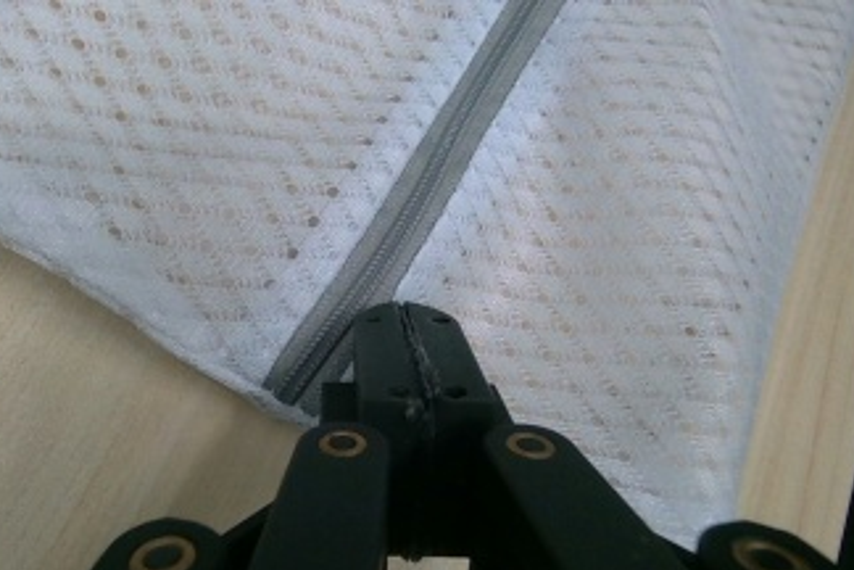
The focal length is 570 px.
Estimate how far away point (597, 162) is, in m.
0.135
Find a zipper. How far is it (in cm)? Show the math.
Pixel: (425, 186)
Endpoints: (395, 183), (442, 213)
Span in the image = sqrt((442 - 395)**2 + (213 - 183)**2) = 56 px
Physical span ~ 1.2 cm
Depth = focal length * physical span / span in the image = 570 * 1.2 / 56 = 12.2 cm
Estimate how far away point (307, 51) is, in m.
0.127
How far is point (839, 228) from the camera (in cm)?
14.6
